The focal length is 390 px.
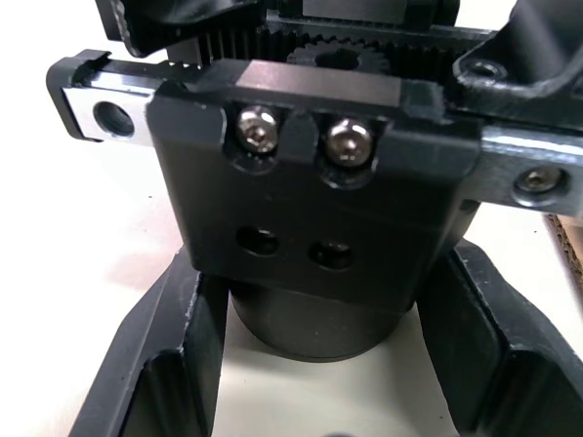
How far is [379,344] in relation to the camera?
0.301 ft

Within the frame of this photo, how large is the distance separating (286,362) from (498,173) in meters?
0.061

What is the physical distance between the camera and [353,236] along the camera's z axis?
0.052 meters

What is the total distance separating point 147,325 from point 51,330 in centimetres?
4.6

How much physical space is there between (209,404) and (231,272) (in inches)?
1.04

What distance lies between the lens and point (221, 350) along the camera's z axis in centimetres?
7.6

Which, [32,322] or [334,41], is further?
[32,322]

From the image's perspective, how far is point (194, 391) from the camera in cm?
6.3

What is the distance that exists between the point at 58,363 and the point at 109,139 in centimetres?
5.6

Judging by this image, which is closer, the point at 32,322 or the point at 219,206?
the point at 219,206

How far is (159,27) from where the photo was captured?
0.059m

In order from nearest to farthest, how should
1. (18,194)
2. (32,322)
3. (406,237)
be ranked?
(406,237) < (32,322) < (18,194)

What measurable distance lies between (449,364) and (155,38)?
0.074 meters

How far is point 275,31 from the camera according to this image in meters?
0.067

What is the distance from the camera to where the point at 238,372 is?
87 millimetres

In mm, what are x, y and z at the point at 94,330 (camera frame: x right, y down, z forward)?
(-47, 26, 92)

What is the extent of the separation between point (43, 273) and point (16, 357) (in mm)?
22

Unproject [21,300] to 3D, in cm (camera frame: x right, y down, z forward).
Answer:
(-6.7, 2.1, 9.7)

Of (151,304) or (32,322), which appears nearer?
(151,304)

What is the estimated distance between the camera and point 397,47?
0.063 m

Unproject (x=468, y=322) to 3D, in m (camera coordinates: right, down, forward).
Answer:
(0.029, 0.017, 0.065)

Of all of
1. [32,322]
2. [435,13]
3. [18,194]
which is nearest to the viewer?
[435,13]

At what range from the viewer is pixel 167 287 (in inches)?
2.71
